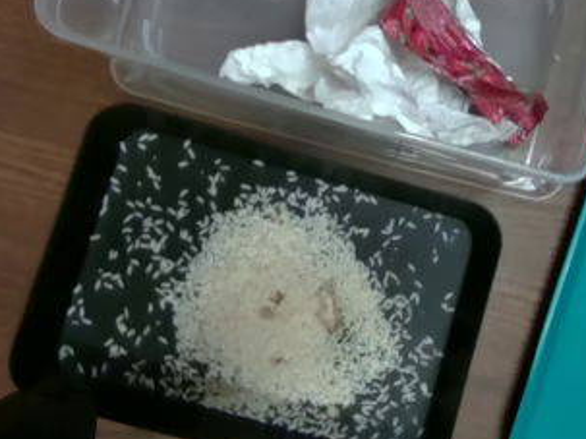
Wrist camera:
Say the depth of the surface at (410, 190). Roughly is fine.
Around 43 cm
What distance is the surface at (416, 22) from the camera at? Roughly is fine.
Around 37 cm
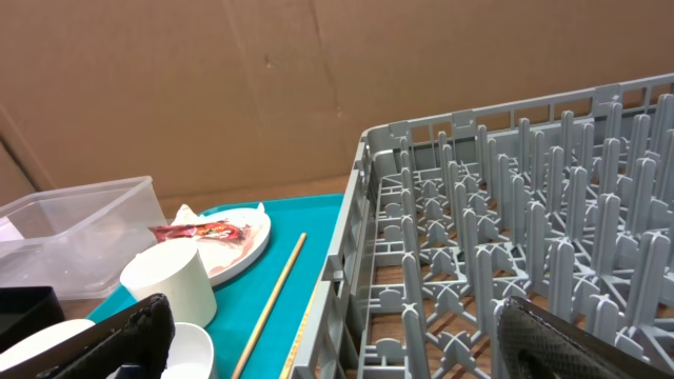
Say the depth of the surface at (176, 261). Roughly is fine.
Around 34 cm
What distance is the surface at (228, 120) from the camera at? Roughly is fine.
Around 66 cm
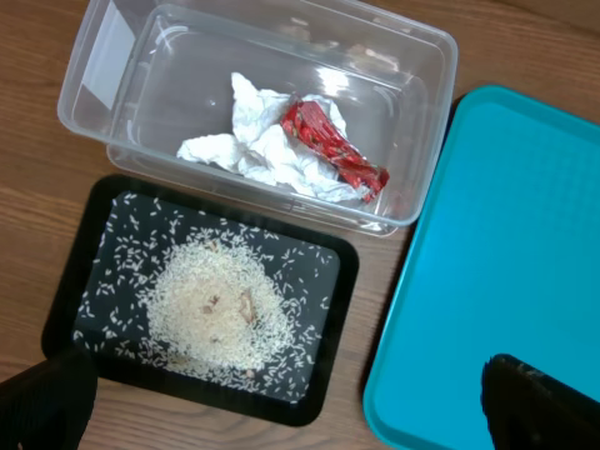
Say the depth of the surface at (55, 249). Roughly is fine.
Around 41 cm
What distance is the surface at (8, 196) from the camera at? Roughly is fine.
Around 41 cm
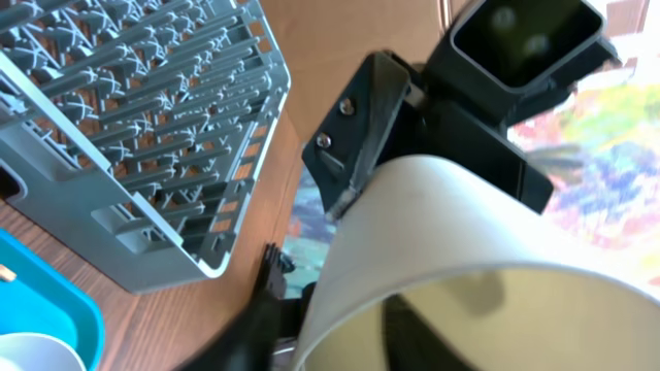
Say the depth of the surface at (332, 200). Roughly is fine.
Around 12 cm
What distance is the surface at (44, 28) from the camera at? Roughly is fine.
Around 31 cm
